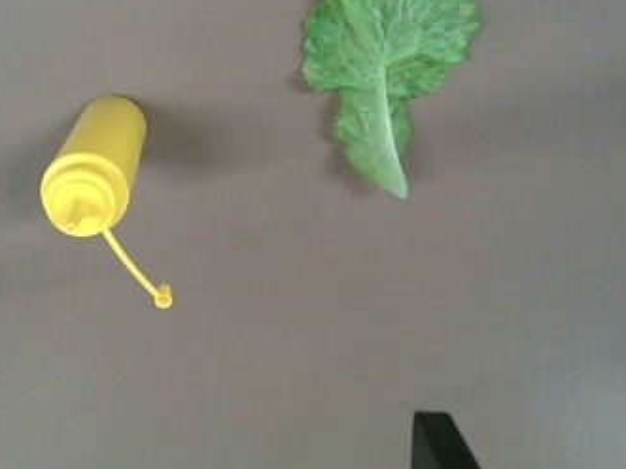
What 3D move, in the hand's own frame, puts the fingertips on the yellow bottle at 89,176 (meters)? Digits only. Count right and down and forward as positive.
(-0.072, -0.026, 0.227)

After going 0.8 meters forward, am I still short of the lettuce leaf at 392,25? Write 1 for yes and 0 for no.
0

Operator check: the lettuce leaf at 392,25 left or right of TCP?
right

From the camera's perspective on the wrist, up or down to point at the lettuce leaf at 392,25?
up

